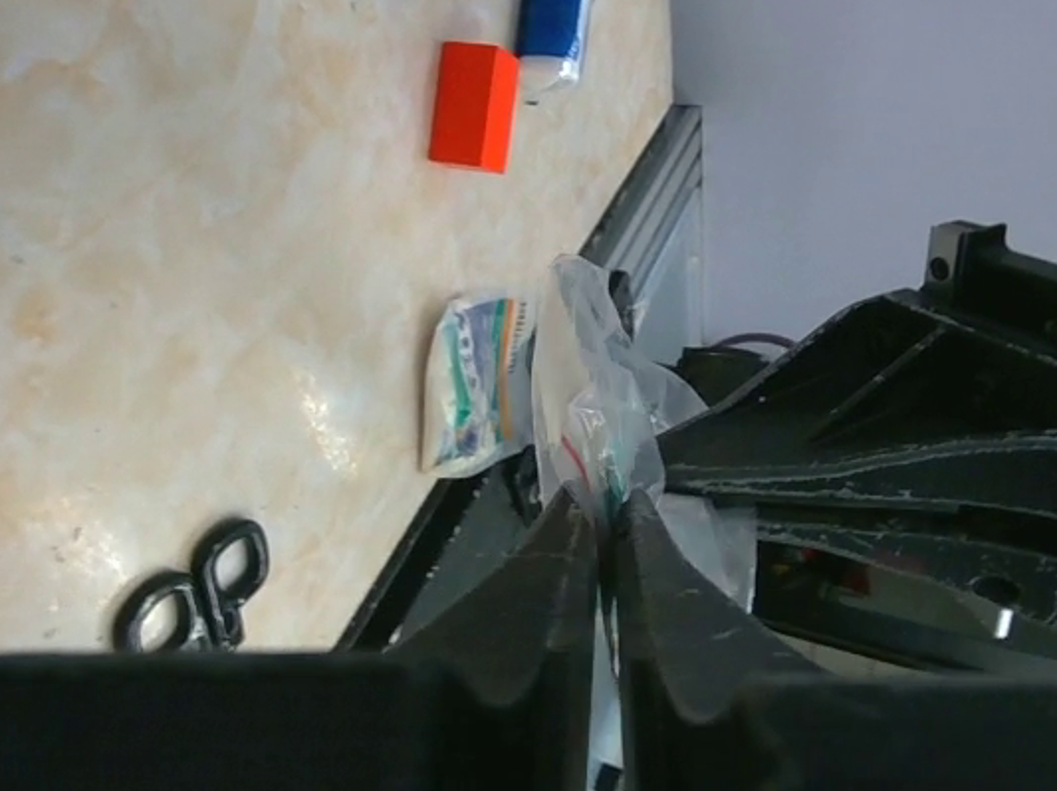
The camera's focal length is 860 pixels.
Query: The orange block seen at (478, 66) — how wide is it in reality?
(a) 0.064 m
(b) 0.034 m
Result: (b)
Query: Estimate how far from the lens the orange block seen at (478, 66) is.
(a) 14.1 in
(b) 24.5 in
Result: (a)
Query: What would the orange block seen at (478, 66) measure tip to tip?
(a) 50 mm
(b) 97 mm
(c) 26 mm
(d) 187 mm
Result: (a)
